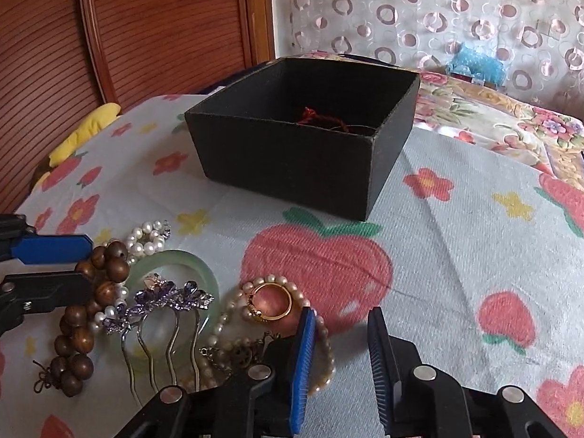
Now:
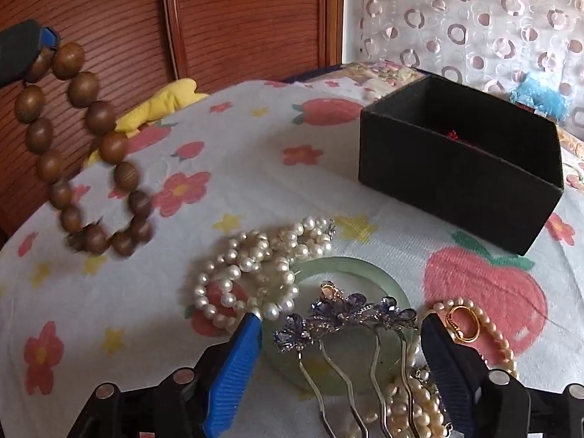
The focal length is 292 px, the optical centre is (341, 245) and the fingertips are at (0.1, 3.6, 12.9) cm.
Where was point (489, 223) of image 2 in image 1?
[319, 193]
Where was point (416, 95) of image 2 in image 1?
[268, 80]
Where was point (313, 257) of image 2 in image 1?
[146, 255]
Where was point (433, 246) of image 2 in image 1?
[260, 227]
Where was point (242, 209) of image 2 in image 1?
[114, 223]
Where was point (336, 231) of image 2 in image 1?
[172, 229]
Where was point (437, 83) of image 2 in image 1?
[296, 64]
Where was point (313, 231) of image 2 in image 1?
[151, 233]
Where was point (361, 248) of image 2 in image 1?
[193, 240]
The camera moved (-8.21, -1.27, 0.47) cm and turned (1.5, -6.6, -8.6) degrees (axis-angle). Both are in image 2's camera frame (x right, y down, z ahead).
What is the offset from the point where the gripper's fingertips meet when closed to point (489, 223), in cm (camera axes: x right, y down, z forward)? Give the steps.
Match in image 1: (319, 193)
Lens distortion: too large to triangulate
Estimated depth ≈ 16.2 cm
Right of the camera ≈ 9.0 cm
Down from the camera ≈ -1.4 cm
Offset = (right, down, depth) - fingertips = (9.0, -1.4, 16.2) - (0.1, 3.6, 12.9) = (8.9, -5.0, 3.3) cm
Would closing now pinch that exact spot? no
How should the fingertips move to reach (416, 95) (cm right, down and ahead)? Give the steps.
Match in image 1: (268, 80)
Lens distortion: too large to triangulate
Estimated depth ≈ 21.9 cm
Right of the camera ≈ 6.4 cm
Down from the camera ≈ -12.8 cm
Offset = (right, down, depth) - fingertips = (6.4, -12.8, 21.9) - (0.1, 3.6, 12.9) = (6.3, -16.4, 9.0) cm
Would closing now pinch that exact spot? no
